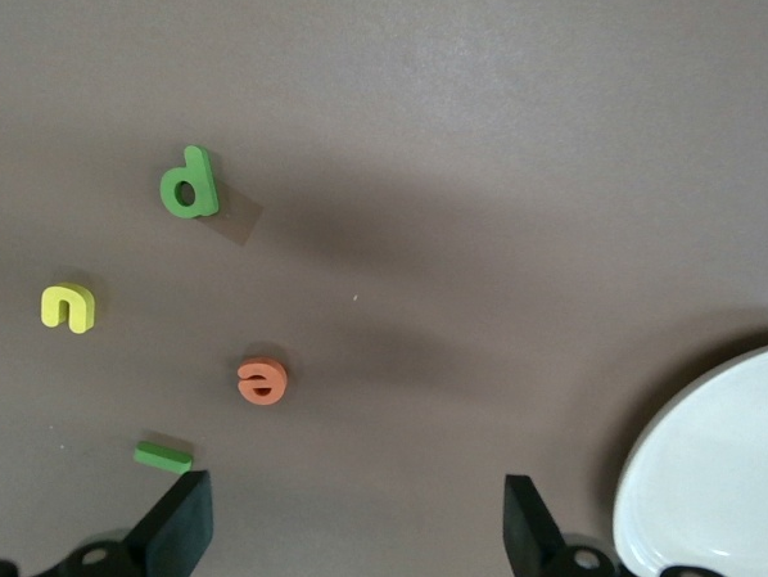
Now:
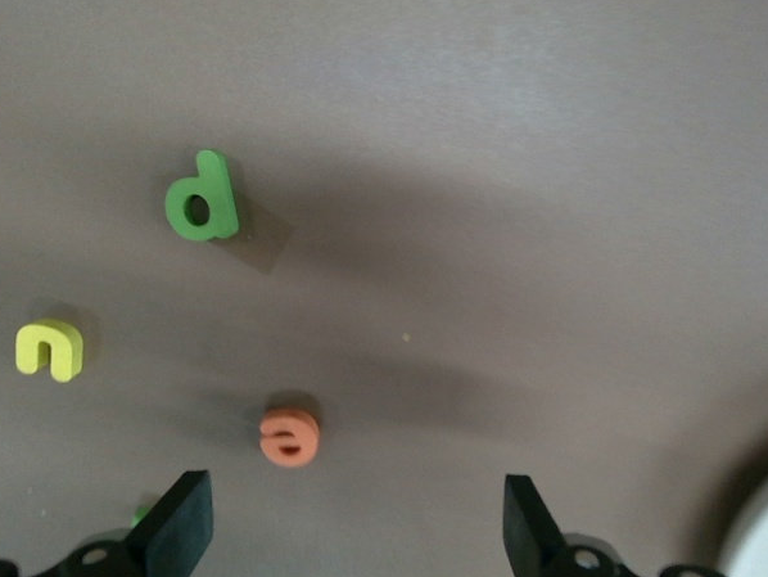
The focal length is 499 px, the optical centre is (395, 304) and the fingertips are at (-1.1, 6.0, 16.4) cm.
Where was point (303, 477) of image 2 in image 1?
[273, 413]
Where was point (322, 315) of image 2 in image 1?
[289, 280]
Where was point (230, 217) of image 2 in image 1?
[212, 200]
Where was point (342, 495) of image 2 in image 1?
[306, 430]
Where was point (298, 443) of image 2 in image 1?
[269, 385]
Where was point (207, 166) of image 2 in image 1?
[192, 158]
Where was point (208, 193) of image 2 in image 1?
[194, 180]
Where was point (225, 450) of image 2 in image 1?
[209, 391]
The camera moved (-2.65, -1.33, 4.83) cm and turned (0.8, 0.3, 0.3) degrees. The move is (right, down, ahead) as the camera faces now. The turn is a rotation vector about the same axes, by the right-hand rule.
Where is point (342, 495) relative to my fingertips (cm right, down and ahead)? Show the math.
Same point in image 1: (306, 430)
Lens distortion: small
Corrected for the turn = (306, 430) rotated by (-0.8, -0.3, -0.3) degrees = (304, 438)
Disparity in y = 438 - 495 = -57 px
Pixels from centre = 438 - 304 = 134 px
Depth = (focal length * move down - pixels from centre * move ahead) / disparity = (499 * (-1.33) - 134 * 4.83) / (-57) = (-663.67 - 647.22) / (-57) = -1310.89 / (-57) = 23.0 cm
Right of the camera = (x - centre x) * depth / focal length = (342 - 395) * 23.0 / 499 = -2.4 cm
Down from the camera = (y - centre y) * depth / focal length = (495 - 304) * 23.0 / 499 = 8.8 cm
Offset = (right, down, depth) - fingertips = (-2.4, 8.8, 23.0) - (-1.1, 6.0, 16.4) = (-1.3, 2.8, 6.6) cm
Is that point where the fingertips would close? no
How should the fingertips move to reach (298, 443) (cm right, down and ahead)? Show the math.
Same point in image 1: (269, 385)
Lens distortion: small
Corrected for the turn = (269, 385) rotated by (-0.8, -0.3, -0.3) degrees = (266, 393)
Disparity in y = 393 - 443 = -50 px
Pixels from centre = 393 - 304 = 89 px
Depth = (focal length * move down - pixels from centre * move ahead) / disparity = (499 * (-1.33) - 89 * 4.83) / (-50) = (-663.67 - 429.87) / (-50) = -1093.54 / (-50) = 21.9 cm
Right of the camera = (x - centre x) * depth / focal length = (298 - 395) * 21.9 / 499 = -4.3 cm
Down from the camera = (y - centre y) * depth / focal length = (443 - 304) * 21.9 / 499 = 6.1 cm
Offset = (right, down, depth) - fingertips = (-4.3, 6.1, 21.9) - (-1.1, 6.0, 16.4) = (-3.2, 0.1, 5.5) cm
Is that point where the fingertips would close? no
